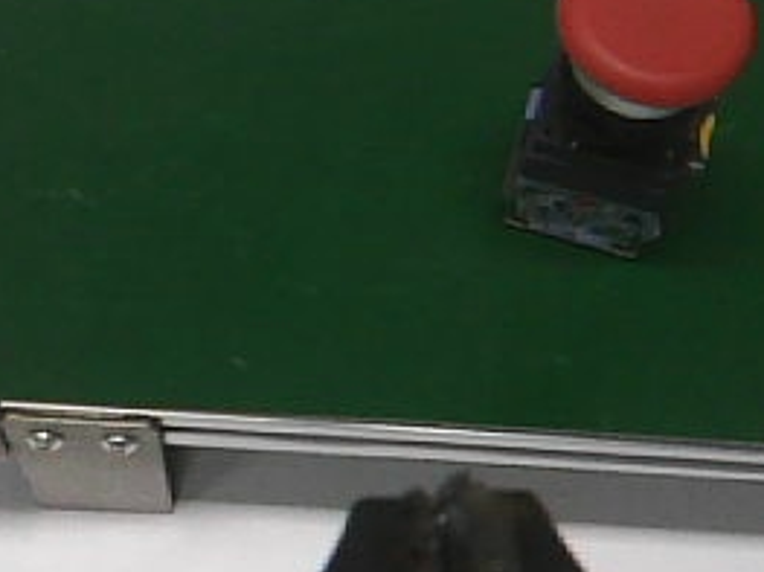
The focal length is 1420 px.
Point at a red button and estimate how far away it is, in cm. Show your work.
Location: (655, 21)
Endpoints: (559, 21), (753, 21)
Size in pixels = 753 − 559 = 194 px
Actual size ≈ 3.7 cm
Depth = focal length × actual size ÷ size in pixels = 1420 × 3.7 ÷ 194 = 27.1 cm
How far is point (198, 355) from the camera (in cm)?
30.9
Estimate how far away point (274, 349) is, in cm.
31.1
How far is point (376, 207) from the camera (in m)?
0.329
